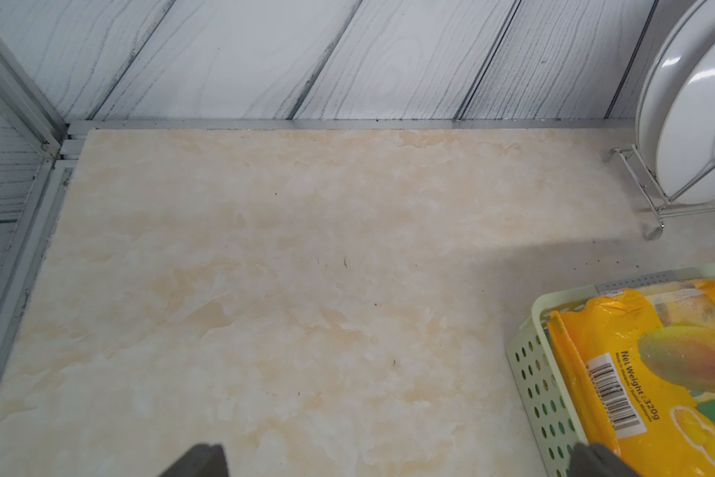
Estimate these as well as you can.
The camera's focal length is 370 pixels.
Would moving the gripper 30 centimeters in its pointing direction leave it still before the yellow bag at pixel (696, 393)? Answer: No.
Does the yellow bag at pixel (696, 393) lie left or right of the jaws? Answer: Right.
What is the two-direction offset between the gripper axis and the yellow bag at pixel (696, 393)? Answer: Right by 20.2 centimeters; down by 10.2 centimeters.
